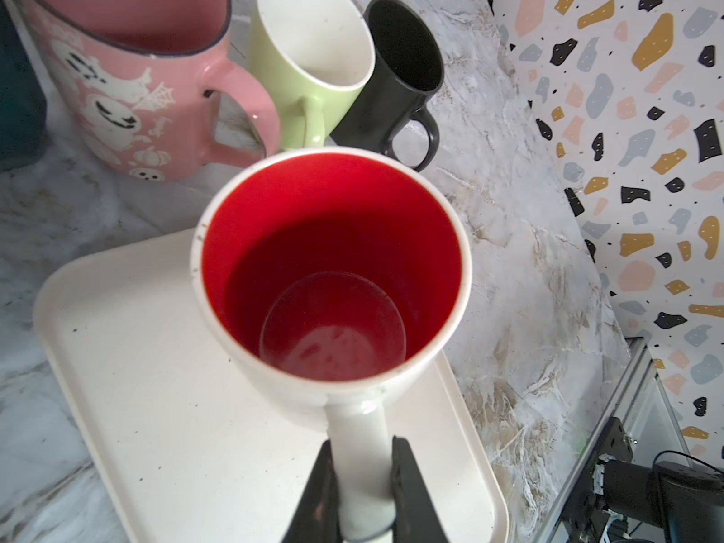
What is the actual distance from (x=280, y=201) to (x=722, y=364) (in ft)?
2.67

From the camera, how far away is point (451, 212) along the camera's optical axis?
0.344 ft

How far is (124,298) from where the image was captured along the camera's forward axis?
0.21 meters

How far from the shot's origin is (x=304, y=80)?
0.643 feet

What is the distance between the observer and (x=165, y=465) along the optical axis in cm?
19.7

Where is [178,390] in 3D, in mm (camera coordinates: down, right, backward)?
(77, -125, -210)

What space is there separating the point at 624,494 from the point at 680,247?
40.1 cm

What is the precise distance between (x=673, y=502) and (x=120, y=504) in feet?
1.75

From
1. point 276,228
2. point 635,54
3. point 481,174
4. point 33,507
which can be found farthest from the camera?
point 635,54

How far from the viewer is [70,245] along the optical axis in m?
0.20

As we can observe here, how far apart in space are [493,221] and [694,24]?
1.269ft

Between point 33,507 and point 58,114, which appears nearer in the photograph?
point 33,507

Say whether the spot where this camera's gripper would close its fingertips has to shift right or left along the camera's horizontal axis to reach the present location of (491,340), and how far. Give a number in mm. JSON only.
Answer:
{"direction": "right", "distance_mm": 161}

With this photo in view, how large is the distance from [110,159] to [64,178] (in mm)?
34

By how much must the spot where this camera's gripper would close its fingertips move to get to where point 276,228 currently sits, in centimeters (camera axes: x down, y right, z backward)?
(-7.1, -3.6, -3.3)

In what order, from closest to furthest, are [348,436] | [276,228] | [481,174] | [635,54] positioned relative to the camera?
[348,436] → [276,228] → [481,174] → [635,54]

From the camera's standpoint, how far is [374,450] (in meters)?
0.08

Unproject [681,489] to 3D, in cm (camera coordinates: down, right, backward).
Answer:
(22.9, 36.2, -32.3)

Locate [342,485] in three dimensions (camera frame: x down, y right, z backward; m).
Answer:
(0.048, -0.005, -0.071)

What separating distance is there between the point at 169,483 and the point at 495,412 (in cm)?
32.6

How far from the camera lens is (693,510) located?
311 millimetres

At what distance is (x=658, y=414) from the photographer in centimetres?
55.9

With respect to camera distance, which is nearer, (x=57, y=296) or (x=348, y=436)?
(x=348, y=436)

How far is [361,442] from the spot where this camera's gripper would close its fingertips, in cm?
2.0

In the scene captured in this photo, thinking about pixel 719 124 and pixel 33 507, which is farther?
pixel 719 124

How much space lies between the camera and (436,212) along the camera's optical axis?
0.11 m

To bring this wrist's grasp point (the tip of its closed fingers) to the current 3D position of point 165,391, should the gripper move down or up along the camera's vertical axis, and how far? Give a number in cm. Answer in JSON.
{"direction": "down", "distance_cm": 2.1}
